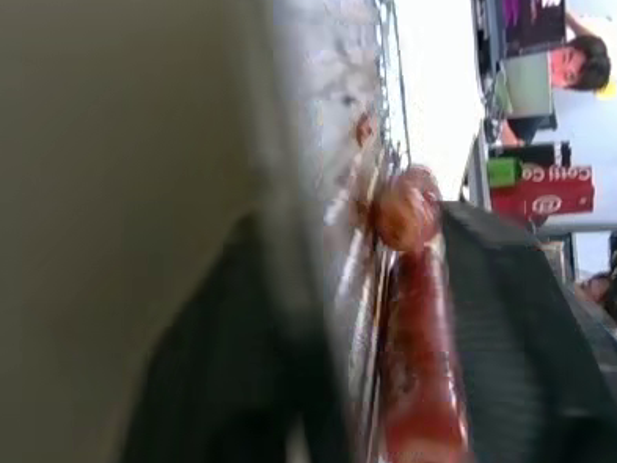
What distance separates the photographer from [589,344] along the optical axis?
0.222ft

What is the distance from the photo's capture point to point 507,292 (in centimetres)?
7.7

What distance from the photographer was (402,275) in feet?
0.333

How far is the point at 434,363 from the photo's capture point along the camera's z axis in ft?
0.289
